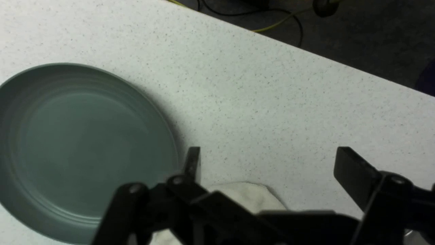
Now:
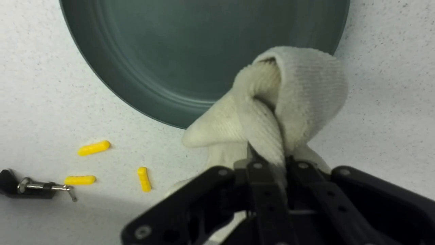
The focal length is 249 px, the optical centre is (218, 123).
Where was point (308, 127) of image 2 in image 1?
moved
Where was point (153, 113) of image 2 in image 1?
[39, 227]
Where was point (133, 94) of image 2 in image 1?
[23, 210]
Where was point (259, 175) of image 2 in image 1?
on the gripper
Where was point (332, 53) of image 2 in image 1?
hidden
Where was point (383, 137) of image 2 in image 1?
out of view
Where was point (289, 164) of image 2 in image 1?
on the gripper
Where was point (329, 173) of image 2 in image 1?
on the gripper
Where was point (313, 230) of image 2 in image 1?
on the gripper
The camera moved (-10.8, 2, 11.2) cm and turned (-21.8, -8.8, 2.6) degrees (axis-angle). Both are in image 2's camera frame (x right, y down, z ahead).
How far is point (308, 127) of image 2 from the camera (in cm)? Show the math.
In image 1: it moved, so can't triangulate
Estimated depth ≈ 14.0 cm
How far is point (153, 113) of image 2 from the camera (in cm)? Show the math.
In image 1: (39, 227)
Lens distortion: small
Without the rotation = (39, 227) rotated by (21.8, 8.8, -2.6) degrees = (105, 128)
Shift in x = 105 − 153 = -48 px
Pixels from centre = 105 − 218 = -113 px
Depth = (focal length × move right − pixels from centre × move ahead) ÷ shift = (249 × (-10.8) − (-113) × 11.2) ÷ (-48) = (-2689.2 − (-1265.6)) ÷ (-48) = -1423.6 ÷ (-48) = 29.7 cm
